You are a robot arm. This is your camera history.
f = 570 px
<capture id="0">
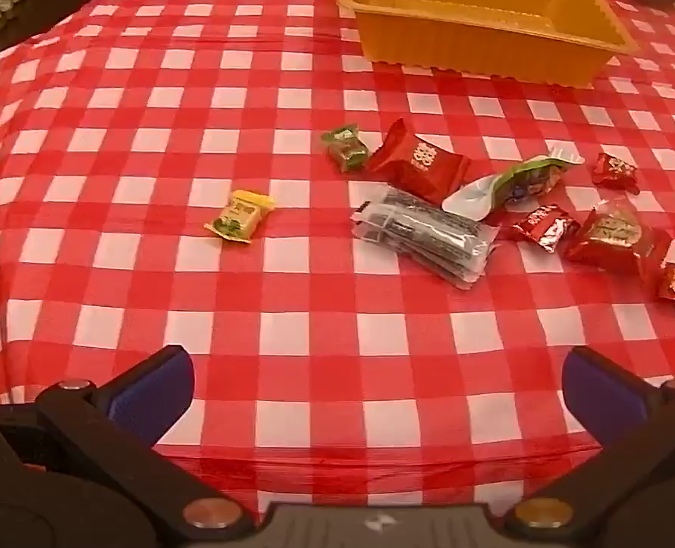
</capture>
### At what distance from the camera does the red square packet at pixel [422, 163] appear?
Roughly 376 millimeters.

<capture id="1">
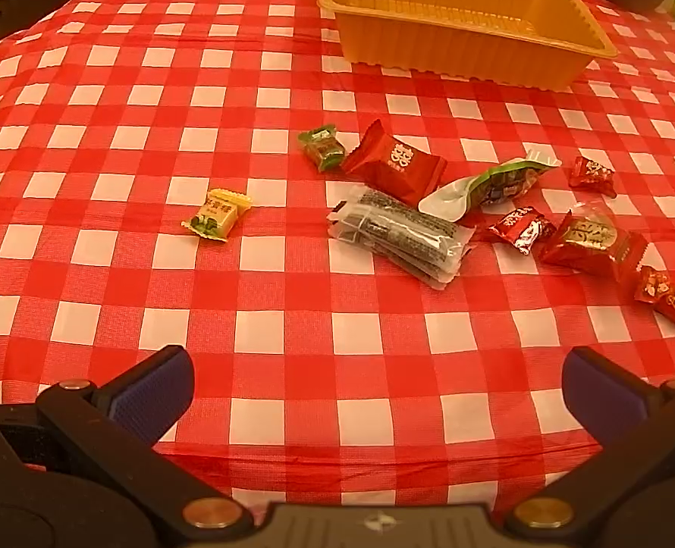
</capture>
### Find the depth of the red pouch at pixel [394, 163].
Roughly 379 millimeters.

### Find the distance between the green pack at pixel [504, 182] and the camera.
Roughly 378 millimeters.

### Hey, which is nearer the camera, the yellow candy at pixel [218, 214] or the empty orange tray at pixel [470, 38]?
The yellow candy.

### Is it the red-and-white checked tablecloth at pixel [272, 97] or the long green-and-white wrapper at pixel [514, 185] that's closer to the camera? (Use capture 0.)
The long green-and-white wrapper.

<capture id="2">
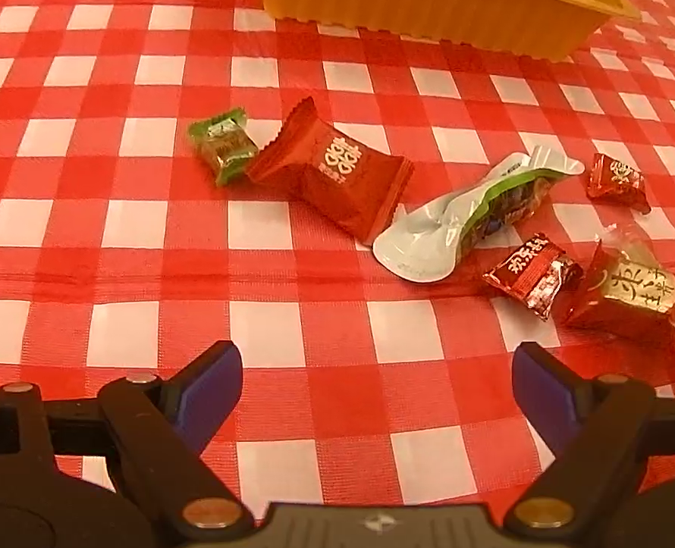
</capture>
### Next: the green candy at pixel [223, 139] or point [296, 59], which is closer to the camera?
The green candy at pixel [223, 139].

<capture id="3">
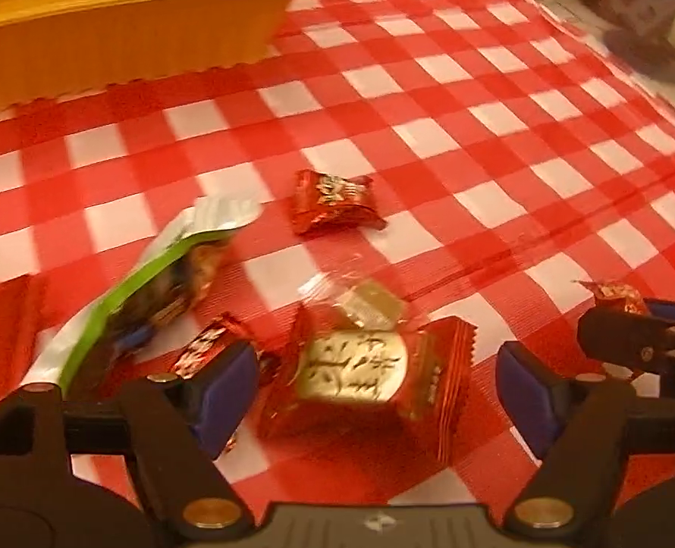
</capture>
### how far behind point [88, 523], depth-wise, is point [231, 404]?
Roughly 65 millimeters.

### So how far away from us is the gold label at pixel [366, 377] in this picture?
Roughly 170 millimeters.

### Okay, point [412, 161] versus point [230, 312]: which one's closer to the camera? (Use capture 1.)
Point [230, 312].

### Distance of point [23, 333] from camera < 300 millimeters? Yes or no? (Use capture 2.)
Yes.

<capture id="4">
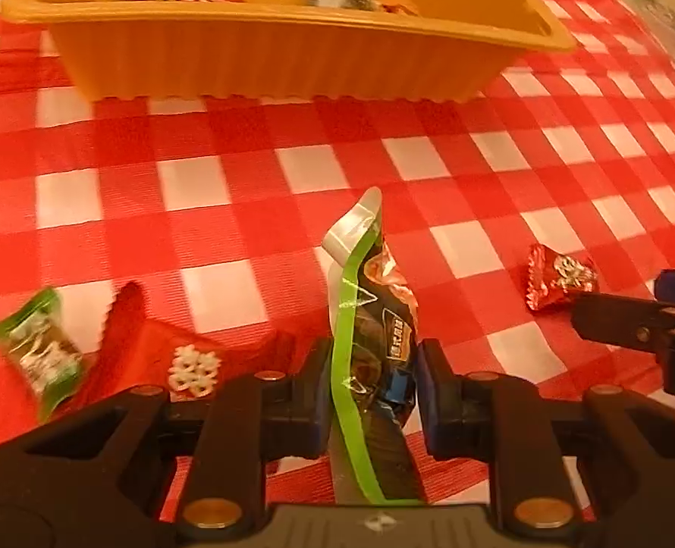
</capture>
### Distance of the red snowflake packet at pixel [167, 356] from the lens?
Roughly 161 millimeters.

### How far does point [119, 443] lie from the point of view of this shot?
Roughly 80 millimeters.

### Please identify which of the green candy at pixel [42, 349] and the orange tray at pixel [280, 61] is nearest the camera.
The green candy.

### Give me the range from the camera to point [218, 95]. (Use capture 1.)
Roughly 449 millimeters.

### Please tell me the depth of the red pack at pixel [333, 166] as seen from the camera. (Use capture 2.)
Roughly 238 millimeters.

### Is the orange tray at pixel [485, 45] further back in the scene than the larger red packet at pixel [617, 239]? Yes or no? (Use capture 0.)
Yes.

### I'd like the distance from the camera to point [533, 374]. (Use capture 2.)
Roughly 123 millimeters.

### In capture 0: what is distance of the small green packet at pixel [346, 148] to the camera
Roughly 396 millimeters.

